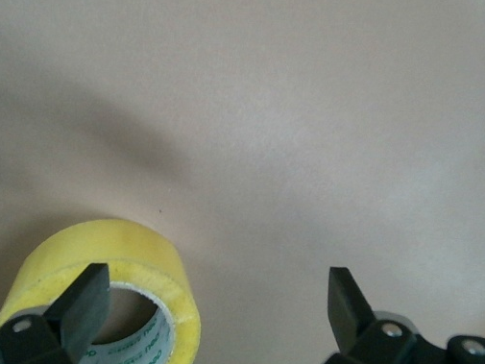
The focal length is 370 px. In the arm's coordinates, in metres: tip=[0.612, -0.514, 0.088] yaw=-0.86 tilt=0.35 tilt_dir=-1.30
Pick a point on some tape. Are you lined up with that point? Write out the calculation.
Tape: at (145, 262)
Going straight down, the gripper lands at: (184, 209)
Error right in the image ≈ -0.029 m
Error up in the image ≈ -0.009 m
Image right, in the arm's axes = (cos(yaw), sin(yaw)) = (cos(-0.86), sin(-0.86)) = (0.652, -0.758)
Image up, in the arm's axes = (-sin(yaw), cos(yaw)) = (0.758, 0.652)
Move = error right × image right + error up × image up = -0.029 × (0.652, -0.758) + (-0.009) × (0.758, 0.652) = (-0.026, 0.016) m
Goal = tip + move = (0.612, -0.514) + (-0.026, 0.016) = (0.586, -0.498) m
Distance to move = √((-0.026)² + 0.016²) = 0.031 m
Lined up (within 0.02 m)? 0.031 ≥ 0.02, so no
